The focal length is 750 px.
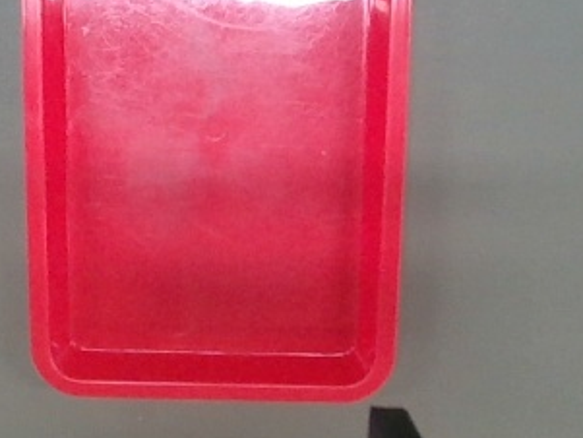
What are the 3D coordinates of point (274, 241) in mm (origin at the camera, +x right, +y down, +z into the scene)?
(-14, 16, 565)

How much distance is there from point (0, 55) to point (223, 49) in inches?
6.41

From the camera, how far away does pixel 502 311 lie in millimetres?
591

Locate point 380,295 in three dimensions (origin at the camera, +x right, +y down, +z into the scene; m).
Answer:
(0.062, 0.053, 0.552)

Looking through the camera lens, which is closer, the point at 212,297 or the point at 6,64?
the point at 6,64

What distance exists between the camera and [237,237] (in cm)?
56.2

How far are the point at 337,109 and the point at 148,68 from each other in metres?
0.14

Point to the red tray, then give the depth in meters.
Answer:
(219, 188), 0.553 meters

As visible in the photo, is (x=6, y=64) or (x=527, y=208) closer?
(x=6, y=64)

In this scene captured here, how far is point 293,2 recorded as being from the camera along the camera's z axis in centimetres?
52.6

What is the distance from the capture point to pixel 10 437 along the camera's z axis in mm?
587

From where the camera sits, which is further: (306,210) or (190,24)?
(306,210)

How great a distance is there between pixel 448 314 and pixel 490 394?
7.2 centimetres

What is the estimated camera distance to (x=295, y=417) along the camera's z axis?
0.60m

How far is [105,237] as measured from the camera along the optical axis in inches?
21.83

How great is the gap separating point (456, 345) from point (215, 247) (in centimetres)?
19.7

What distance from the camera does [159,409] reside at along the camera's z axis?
1.937ft

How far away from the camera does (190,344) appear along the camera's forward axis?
0.58 meters
